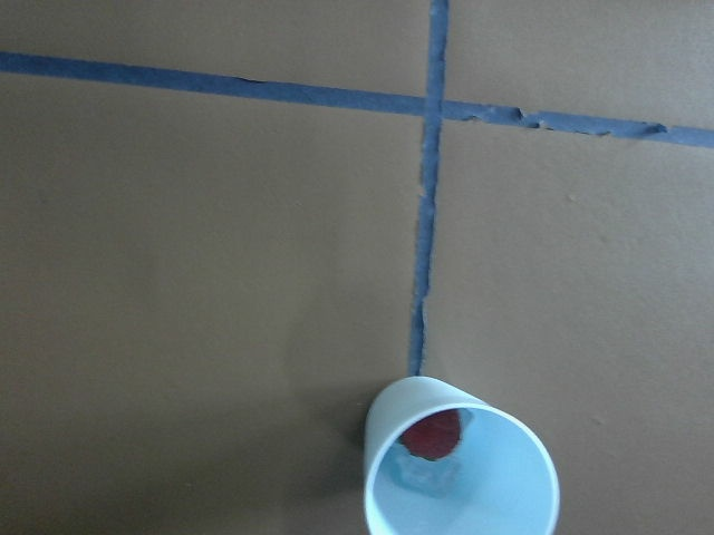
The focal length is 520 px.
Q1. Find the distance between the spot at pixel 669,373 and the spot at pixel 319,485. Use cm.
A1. 20.7 centimeters.

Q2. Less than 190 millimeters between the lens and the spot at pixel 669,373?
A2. No.

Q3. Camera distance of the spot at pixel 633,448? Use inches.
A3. 11.6 inches.

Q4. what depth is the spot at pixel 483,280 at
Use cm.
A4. 28.3 centimeters.

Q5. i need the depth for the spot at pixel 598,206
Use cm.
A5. 28.6 centimeters.

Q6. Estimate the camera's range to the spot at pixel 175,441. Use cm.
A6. 27.5 centimeters.

